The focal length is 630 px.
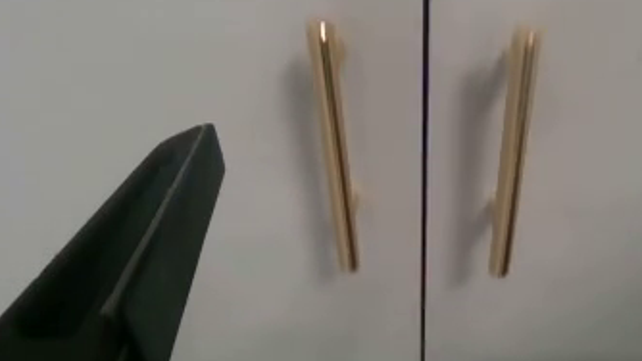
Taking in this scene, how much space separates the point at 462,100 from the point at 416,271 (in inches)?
5.04

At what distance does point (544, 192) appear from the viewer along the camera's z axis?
0.298 m

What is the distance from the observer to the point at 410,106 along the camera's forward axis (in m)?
0.268

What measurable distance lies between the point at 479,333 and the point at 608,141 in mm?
178

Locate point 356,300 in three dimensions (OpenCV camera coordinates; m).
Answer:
(0.023, 0.072, 0.382)

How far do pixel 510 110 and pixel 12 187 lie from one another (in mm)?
239

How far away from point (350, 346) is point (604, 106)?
0.795 feet

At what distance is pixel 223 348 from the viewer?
0.437 m

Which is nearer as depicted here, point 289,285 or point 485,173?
point 485,173

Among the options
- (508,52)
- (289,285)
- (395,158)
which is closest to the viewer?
(508,52)

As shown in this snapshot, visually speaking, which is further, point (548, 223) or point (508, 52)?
point (548, 223)

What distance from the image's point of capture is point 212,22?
245 millimetres

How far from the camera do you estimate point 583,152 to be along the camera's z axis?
0.275 m

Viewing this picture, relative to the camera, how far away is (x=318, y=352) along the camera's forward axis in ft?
1.421

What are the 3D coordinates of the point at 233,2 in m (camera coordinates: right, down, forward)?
(-0.031, -0.066, 0.239)

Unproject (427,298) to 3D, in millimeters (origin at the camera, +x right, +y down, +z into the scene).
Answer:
(65, 71, 375)

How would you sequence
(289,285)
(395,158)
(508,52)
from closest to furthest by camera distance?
(508,52), (395,158), (289,285)

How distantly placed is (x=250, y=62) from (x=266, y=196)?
80 mm

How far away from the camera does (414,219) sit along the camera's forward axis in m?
0.322

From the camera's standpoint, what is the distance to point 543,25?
9.11 inches

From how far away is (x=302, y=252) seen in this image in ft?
1.142

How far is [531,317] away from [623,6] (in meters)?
0.222
